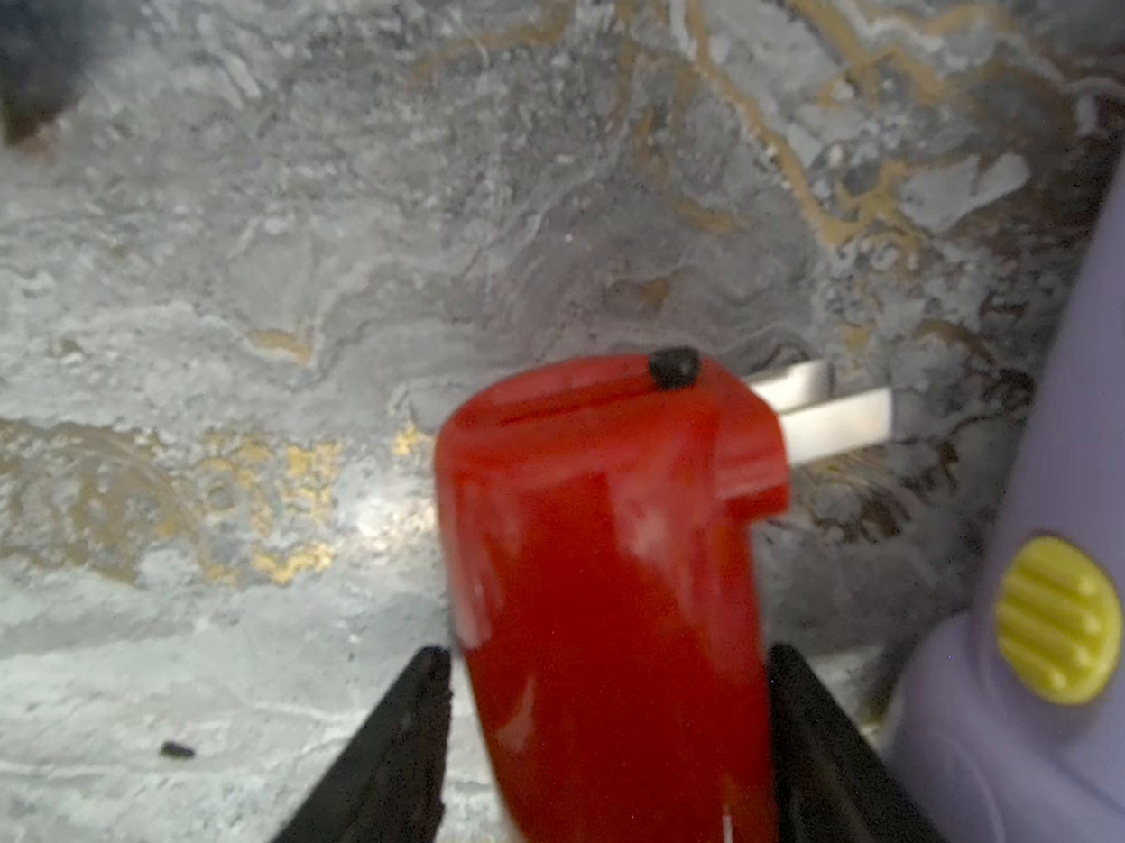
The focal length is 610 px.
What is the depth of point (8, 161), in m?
0.081
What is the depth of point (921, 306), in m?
0.087
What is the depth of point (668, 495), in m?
0.067
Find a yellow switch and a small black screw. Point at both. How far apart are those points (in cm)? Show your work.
Yellow switch: pixel (1060, 613), depth ≈ 6.7 cm
Small black screw: pixel (675, 365), depth ≈ 7.6 cm
Offset across the image ≈ 4.9 cm
Depth offset = 7.6 - 6.7 = 0.9 cm
Distance = √(offset across the image² + depth offset²) = √(4.9² + 0.9²) = 5.0 cm
